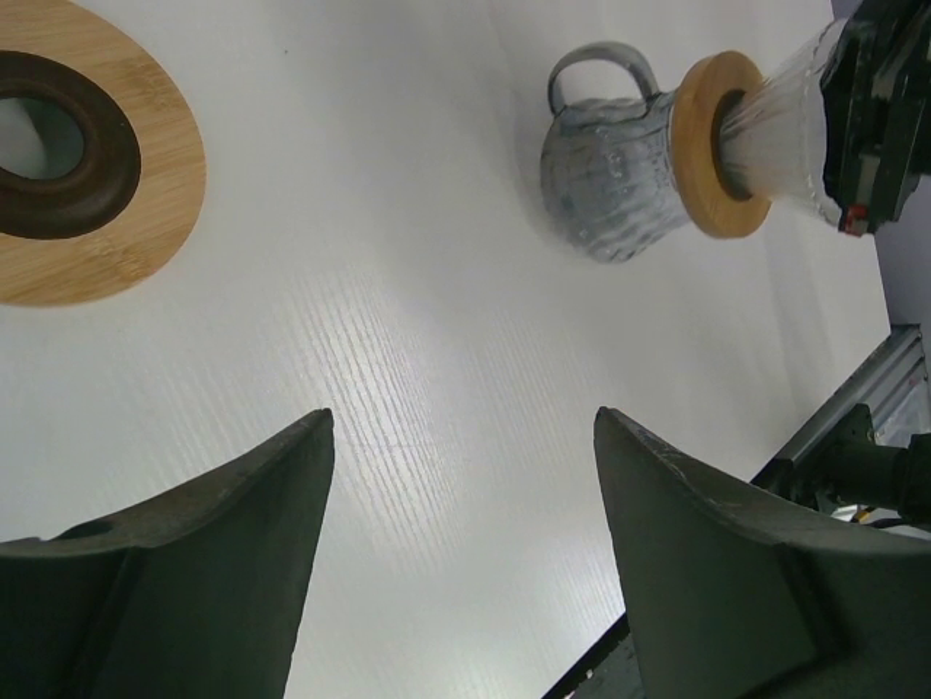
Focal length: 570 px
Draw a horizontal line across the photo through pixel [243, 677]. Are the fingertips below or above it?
In the photo, the fingertips are above pixel [243, 677].
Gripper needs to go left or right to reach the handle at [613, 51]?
Right, no doubt.
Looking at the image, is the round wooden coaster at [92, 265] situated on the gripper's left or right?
Left.
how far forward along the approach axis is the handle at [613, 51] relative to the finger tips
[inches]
Something like 12.2 in.
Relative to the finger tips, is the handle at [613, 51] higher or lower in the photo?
The handle at [613, 51] is higher in the photo.
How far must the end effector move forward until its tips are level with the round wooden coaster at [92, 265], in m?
Still 0.088 m.
